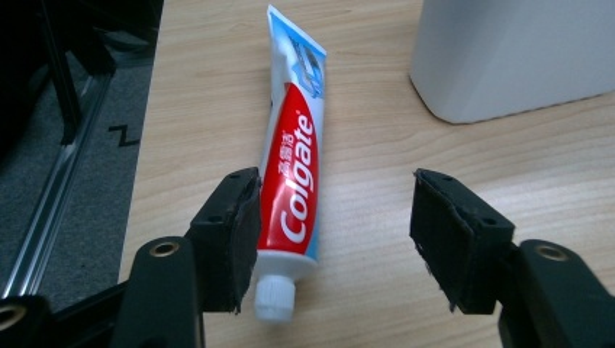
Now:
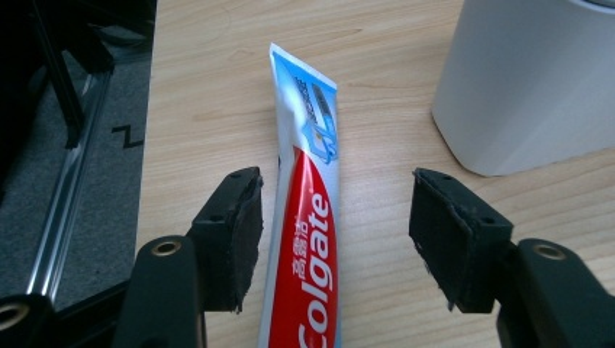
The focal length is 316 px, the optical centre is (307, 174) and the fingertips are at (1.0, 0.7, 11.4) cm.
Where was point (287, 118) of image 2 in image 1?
[280, 61]
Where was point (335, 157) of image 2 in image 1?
[321, 96]
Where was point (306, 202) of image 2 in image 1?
[293, 120]
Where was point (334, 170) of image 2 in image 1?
[319, 105]
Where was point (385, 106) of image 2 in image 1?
[368, 69]
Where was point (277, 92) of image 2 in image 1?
[272, 43]
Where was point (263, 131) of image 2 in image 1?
[257, 86]
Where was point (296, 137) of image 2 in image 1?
[287, 73]
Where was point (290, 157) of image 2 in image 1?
[281, 93]
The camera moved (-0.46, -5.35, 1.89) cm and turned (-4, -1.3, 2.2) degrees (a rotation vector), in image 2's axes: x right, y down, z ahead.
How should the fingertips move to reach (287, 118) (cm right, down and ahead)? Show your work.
Match in image 1: (280, 61)
Lens distortion: small
Corrected for the turn = (280, 61) rotated by (4, 1.3, -2.2) degrees = (282, 37)
Shift in y = 37 - 118 = -81 px
Pixels from centre = 37 - 174 = -137 px
Depth = (focal length · move down - pixels from centre · move ahead) / shift = (316 · (-5.35) - (-137) · 1.89) / (-81) = (-1690.6 - (-258.93)) / (-81) = -1431.67 / (-81) = 17.7 cm
Right of the camera = (x - centre x) · depth / focal length = (287 - 307) · 17.7 / 316 = -1.1 cm
Down from the camera = (y - centre y) · depth / focal length = (118 - 174) · 17.7 / 316 = -3.1 cm
From the fingertips = (right, down, depth) - fingertips = (-1.1, -3.1, 17.7) - (1.0, 0.7, 11.4) = (-2.1, -3.8, 6.3) cm
If I closed now, would that point be between the fingertips? no
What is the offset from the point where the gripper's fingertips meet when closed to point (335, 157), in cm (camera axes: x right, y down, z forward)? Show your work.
Match in image 1: (321, 96)
Lens distortion: small
Corrected for the turn = (321, 96) rotated by (4, 1.3, -2.2) degrees = (325, 71)
Shift in y = 71 - 157 = -86 px
Pixels from centre = 71 - 174 = -103 px
Depth = (focal length · move down - pixels from centre · move ahead) / shift = (316 · (-5.35) - (-103) · 1.89) / (-86) = (-1690.6 - (-194.67)) / (-86) = -1495.93 / (-86) = 17.4 cm
Right of the camera = (x - centre x) · depth / focal length = (335 - 307) · 17.4 / 316 = 1.5 cm
Down from the camera = (y - centre y) · depth / focal length = (157 - 174) · 17.4 / 316 = -0.9 cm
From the fingertips = (right, down, depth) - fingertips = (1.5, -0.9, 17.4) - (1.0, 0.7, 11.4) = (0.5, -1.6, 6.0) cm
If I closed now, would that point be between the fingertips? no
